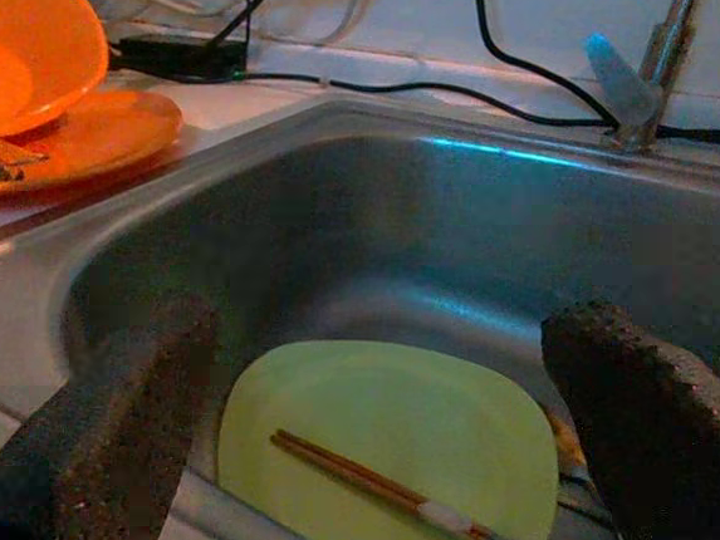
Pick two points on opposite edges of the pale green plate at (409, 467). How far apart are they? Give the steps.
True span ≈ 22.5 cm
Endpoints: (221, 423), (556, 502)
Apparent span = sqrt((556 - 221)^2 + (502 - 423)^2) = 344 px
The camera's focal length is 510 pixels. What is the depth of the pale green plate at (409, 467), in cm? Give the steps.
Depth = focal length * true span / apparent span = 510 * 22.5 / 344 = 33.4 cm
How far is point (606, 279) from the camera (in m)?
0.401
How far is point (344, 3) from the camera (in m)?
0.495
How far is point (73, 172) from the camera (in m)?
0.257
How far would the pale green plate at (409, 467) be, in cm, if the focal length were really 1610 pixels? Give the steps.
Depth = focal length * true span / apparent span = 1610 * 22.5 / 344 = 105.3 cm
